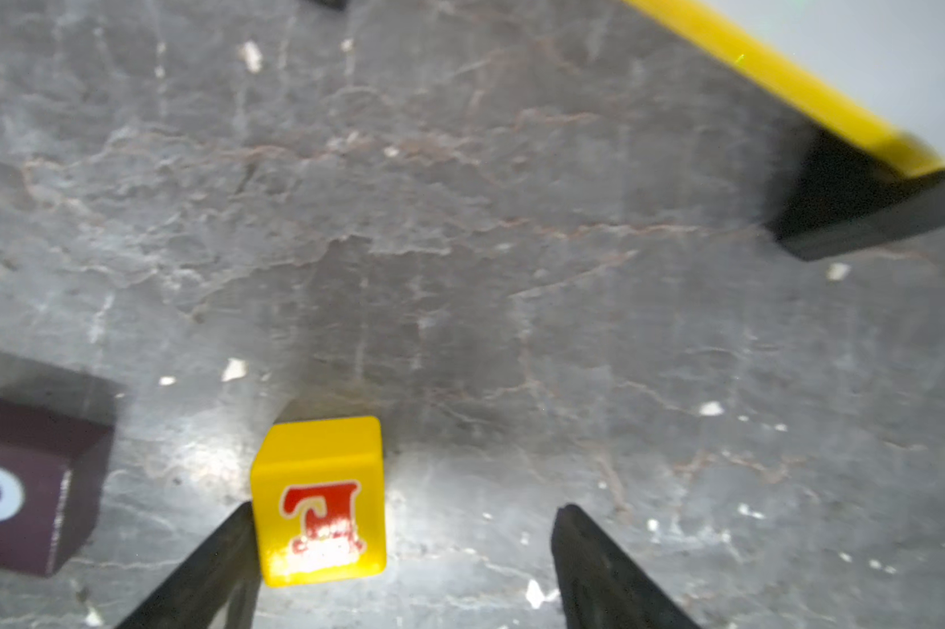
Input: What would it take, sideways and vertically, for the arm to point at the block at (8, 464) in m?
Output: 0.086 m left / 0.023 m up
